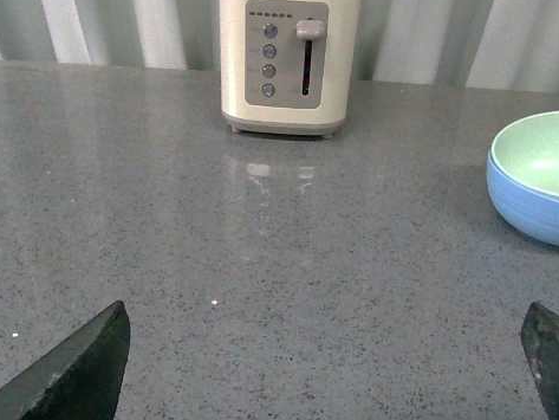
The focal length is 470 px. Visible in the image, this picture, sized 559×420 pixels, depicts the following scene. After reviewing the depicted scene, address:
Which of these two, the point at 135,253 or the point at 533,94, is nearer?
the point at 135,253

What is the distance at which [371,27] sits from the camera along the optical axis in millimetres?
764

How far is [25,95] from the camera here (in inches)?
27.09

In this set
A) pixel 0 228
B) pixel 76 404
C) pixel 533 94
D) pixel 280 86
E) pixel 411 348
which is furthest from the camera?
pixel 533 94

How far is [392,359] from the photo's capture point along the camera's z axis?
0.280 meters

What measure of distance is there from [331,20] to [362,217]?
20.7cm

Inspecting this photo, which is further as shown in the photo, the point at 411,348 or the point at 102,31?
the point at 102,31

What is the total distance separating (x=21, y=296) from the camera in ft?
1.039

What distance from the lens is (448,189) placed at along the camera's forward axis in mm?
473

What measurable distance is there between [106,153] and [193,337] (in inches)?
12.01

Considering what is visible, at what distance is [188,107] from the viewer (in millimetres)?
666

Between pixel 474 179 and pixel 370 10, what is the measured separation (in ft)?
1.266

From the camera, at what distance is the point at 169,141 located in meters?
0.558

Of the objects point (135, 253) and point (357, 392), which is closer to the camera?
point (357, 392)

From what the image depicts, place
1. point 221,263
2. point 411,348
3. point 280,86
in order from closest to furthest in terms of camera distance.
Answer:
point 411,348
point 221,263
point 280,86

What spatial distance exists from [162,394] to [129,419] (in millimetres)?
21

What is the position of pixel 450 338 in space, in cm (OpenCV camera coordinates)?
(10.9, 8.2, 29.7)

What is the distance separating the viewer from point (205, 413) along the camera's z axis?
0.800 feet

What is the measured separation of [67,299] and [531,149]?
16.29 inches

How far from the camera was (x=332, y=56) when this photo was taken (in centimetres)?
49.9

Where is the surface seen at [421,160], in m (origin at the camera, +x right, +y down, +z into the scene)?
(0.160, -0.056, 0.535)

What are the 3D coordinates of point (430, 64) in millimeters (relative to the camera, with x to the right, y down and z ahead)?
(246, -236, 770)

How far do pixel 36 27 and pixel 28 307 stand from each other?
680mm
